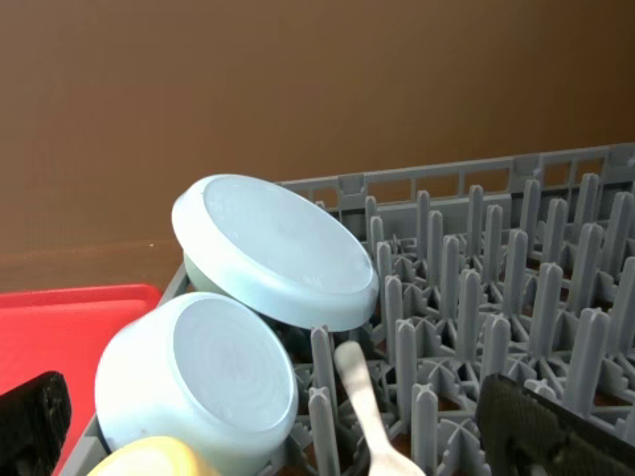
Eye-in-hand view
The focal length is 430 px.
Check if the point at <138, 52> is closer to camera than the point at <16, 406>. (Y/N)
N

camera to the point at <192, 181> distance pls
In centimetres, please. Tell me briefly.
Roughly 60.5 cm.

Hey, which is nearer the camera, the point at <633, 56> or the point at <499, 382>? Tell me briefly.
The point at <499, 382> is closest.

